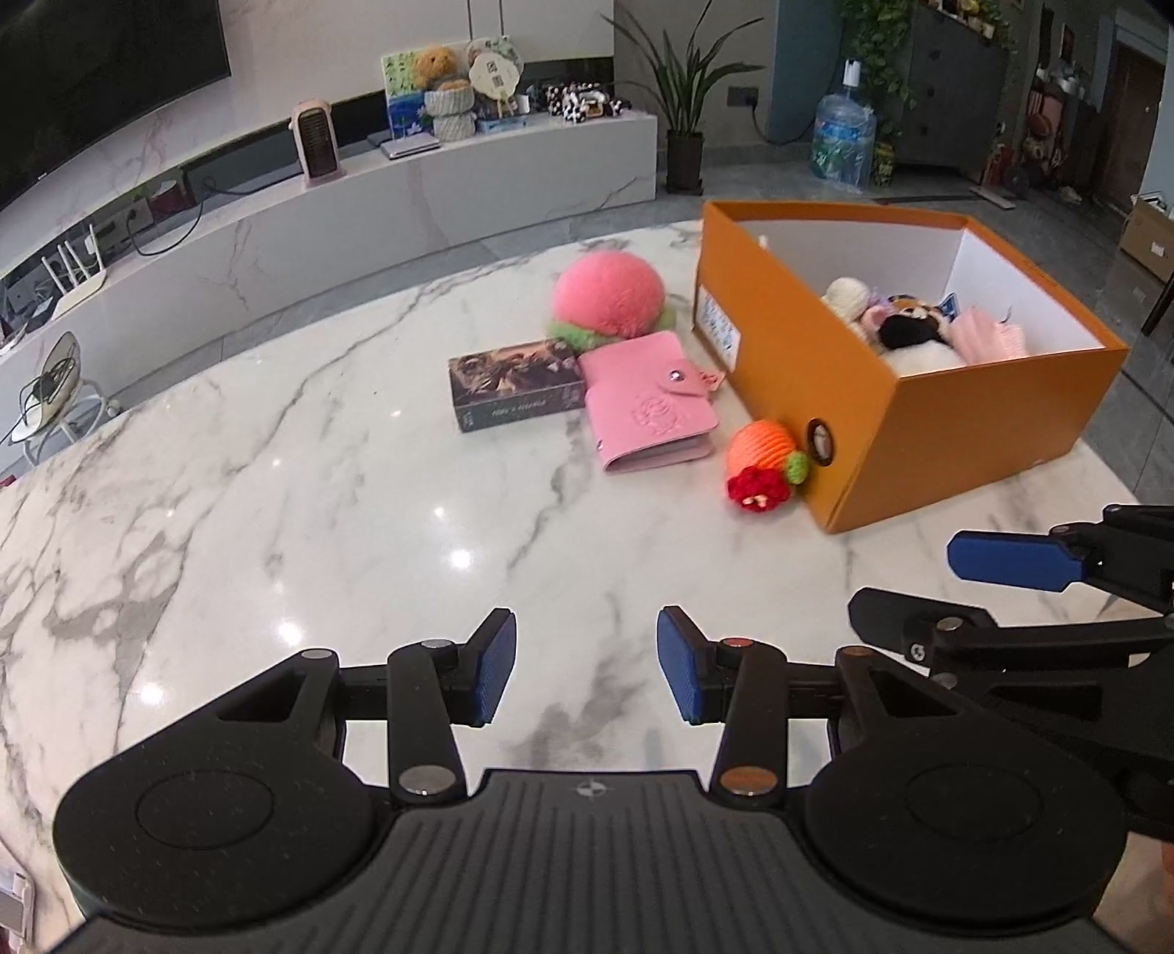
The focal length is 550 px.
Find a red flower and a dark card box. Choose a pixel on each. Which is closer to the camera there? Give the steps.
Red flower: at (764, 478), depth ≈ 29.4 cm
Dark card box: at (518, 386), depth ≈ 35.5 cm
Comparison: 29.4 < 35.5
Closer to the camera: red flower
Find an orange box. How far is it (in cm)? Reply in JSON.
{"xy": [954, 434], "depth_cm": 25.7}
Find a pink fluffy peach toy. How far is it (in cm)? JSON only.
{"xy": [610, 298], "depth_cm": 36.6}
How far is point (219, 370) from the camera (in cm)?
43.5
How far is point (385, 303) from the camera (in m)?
0.486
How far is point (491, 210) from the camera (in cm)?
142.3
